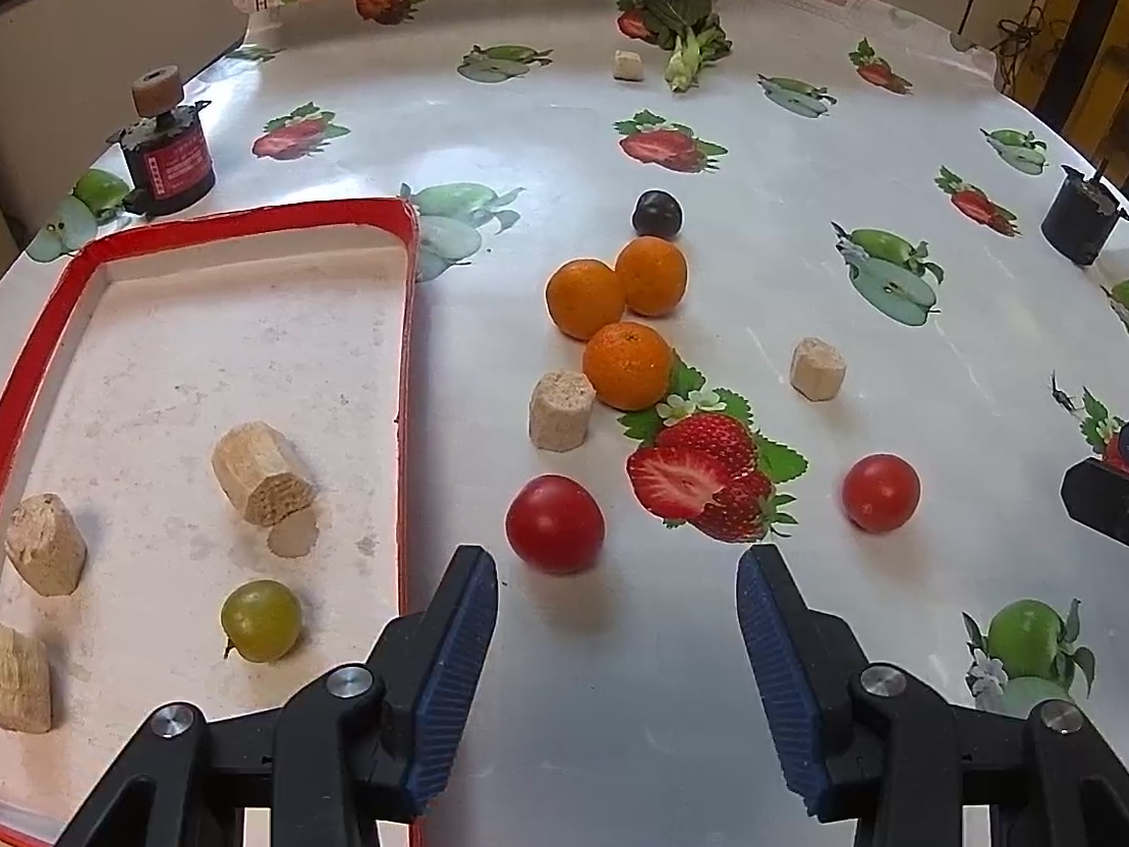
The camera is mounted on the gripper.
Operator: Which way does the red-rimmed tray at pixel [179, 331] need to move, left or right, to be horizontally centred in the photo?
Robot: right
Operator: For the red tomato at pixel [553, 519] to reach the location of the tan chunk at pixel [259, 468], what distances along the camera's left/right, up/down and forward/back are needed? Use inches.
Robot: 4.0 left, 0.6 up, 0.3 back
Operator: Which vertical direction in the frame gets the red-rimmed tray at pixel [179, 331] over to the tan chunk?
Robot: down
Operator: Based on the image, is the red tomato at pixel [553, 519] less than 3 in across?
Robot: Yep
